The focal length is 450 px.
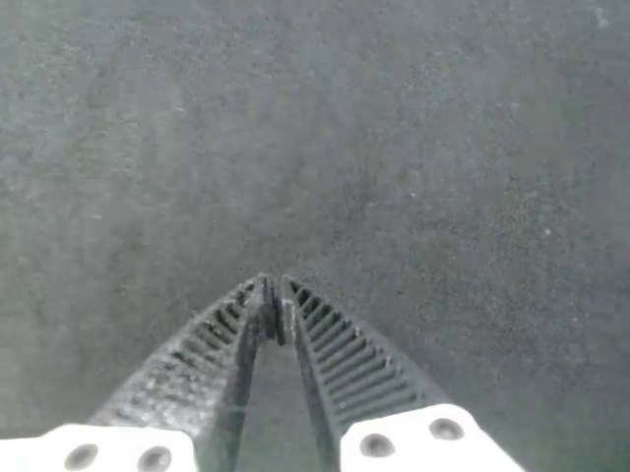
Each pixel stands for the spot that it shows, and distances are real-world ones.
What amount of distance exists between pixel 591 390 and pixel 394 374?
0.10 m

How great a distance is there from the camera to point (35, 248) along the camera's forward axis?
0.549 ft

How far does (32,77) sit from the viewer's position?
0.18 meters

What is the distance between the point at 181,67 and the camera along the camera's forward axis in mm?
178

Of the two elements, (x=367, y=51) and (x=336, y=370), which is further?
(x=367, y=51)

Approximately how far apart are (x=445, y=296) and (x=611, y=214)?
68mm

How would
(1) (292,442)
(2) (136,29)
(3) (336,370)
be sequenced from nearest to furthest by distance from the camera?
(3) (336,370) → (1) (292,442) → (2) (136,29)

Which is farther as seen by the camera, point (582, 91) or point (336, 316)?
point (582, 91)

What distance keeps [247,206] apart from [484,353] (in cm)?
10.0

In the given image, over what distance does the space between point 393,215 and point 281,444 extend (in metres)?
0.09

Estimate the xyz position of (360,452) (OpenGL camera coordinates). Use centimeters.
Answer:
(0.9, -3.8, -7.5)

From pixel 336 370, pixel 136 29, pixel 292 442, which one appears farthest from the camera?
pixel 136 29

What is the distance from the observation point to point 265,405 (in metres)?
0.16

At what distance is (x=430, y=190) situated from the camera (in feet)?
0.55

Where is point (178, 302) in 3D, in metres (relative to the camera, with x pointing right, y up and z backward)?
(-0.047, -0.027, -0.163)

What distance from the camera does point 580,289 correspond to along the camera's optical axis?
0.16m

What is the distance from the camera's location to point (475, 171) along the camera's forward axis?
167 millimetres

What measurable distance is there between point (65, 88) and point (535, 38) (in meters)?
0.18

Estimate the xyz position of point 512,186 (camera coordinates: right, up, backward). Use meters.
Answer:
(0.075, 0.016, -0.166)

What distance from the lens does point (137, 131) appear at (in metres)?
0.17

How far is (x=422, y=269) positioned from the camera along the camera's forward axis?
0.533 feet

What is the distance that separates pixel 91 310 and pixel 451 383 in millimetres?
131

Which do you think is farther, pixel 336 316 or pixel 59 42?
pixel 59 42
